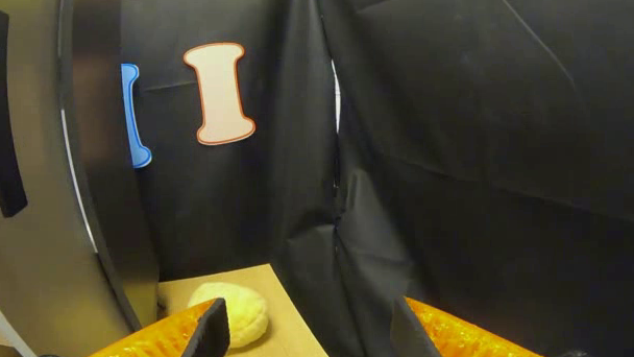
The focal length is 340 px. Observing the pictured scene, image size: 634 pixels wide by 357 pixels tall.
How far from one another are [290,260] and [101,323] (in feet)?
2.33

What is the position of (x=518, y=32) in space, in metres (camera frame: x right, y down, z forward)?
(0.273, -0.216, 0.346)

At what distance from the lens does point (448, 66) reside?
1.561 ft

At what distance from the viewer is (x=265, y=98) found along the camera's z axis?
856mm

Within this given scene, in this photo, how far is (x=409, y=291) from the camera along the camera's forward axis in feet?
2.60

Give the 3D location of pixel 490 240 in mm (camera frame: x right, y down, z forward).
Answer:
(294, 122, 503)

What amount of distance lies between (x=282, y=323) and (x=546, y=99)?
643 mm

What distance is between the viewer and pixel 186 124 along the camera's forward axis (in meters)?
0.79

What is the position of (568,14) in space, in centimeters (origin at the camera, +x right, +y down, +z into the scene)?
(31.4, -22.2, 27.2)

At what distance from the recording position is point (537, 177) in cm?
39.3

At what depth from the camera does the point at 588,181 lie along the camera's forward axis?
1.046 ft

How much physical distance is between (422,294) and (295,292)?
41.1cm

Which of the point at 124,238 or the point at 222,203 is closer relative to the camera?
the point at 124,238

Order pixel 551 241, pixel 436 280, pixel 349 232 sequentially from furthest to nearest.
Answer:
pixel 349 232
pixel 436 280
pixel 551 241

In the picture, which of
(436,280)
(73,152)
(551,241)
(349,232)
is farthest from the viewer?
(349,232)

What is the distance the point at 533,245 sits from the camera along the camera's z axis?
0.42 meters

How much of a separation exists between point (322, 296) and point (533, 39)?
0.93 meters

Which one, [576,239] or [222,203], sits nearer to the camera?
[576,239]

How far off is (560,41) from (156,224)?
37.64 inches

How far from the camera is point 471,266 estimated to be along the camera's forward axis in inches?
21.82

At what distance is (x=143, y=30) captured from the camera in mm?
676

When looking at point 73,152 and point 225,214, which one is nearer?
point 73,152

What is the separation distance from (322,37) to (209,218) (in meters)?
0.64
